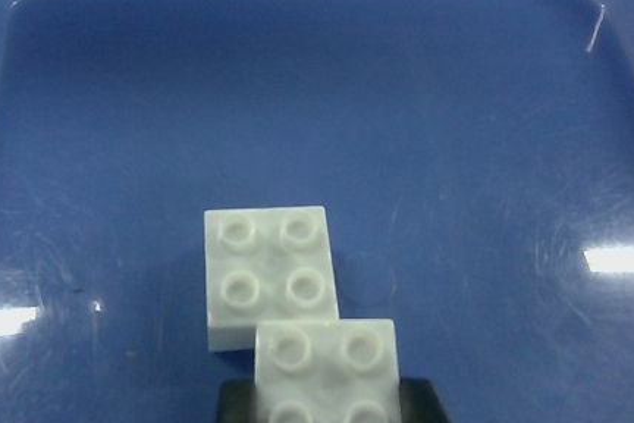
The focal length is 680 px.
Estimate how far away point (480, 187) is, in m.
0.210
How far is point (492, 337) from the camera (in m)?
0.185
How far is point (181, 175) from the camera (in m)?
0.205
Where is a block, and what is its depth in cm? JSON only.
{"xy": [267, 256], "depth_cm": 17.0}
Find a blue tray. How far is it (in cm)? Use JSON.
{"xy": [493, 72], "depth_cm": 23.5}
